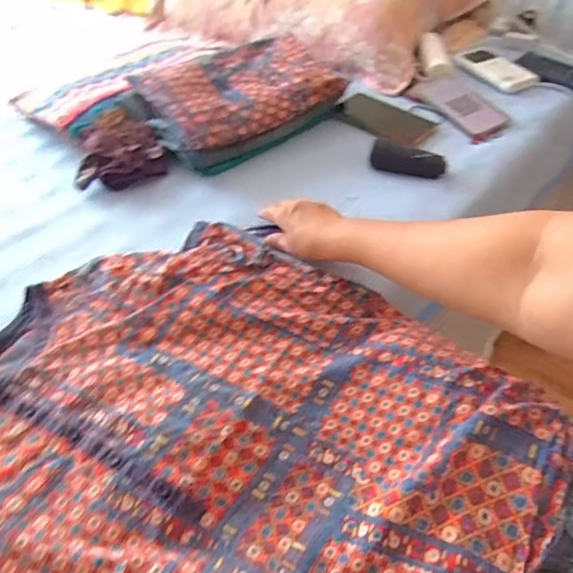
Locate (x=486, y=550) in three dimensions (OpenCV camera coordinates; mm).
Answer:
(155, 204, 369)

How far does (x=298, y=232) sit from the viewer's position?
53.4cm

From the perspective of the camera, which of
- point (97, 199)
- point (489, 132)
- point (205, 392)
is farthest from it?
point (489, 132)

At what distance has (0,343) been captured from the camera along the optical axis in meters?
0.504

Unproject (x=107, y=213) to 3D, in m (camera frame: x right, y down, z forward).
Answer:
(-0.251, -0.101, 0.668)

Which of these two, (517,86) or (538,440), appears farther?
(517,86)

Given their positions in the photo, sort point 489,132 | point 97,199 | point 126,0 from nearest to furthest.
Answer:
point 97,199, point 489,132, point 126,0

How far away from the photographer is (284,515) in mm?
406

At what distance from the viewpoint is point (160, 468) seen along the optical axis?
411 mm

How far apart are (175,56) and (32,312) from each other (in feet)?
1.929

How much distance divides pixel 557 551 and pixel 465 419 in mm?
114

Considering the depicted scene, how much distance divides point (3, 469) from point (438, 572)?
14.21 inches

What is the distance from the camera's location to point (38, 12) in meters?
1.432

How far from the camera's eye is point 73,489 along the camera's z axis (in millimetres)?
397

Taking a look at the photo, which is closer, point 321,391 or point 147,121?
point 321,391

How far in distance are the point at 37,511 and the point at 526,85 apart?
3.060 ft

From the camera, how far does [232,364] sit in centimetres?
47.8

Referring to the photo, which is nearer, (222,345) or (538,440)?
(538,440)

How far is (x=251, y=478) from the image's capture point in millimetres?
418

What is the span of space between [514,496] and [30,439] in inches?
16.25

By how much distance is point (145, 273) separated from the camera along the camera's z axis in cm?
54.0

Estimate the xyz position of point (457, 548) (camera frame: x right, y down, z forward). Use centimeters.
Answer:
(13.3, 20.3, 37.1)

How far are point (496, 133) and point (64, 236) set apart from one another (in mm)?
669
